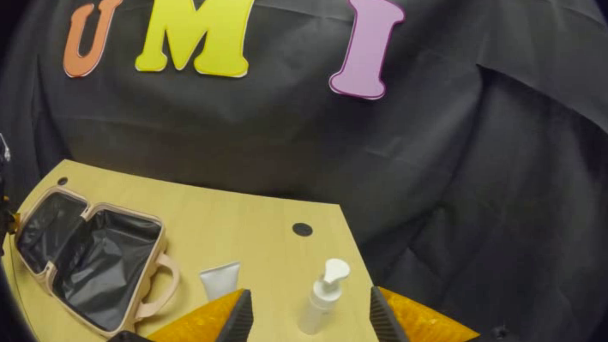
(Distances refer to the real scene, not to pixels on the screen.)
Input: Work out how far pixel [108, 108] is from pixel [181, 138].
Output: 25.4 cm
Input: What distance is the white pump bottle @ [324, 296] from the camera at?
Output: 36.8 cm
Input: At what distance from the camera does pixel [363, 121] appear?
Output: 78.0 cm
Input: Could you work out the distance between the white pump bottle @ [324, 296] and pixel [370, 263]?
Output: 79.6 cm
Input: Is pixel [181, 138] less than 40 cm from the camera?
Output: No
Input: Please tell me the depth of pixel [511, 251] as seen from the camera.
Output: 68.3 cm
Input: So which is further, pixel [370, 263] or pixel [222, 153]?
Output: Pixel [370, 263]
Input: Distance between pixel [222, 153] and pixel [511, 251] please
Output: 95.7 cm
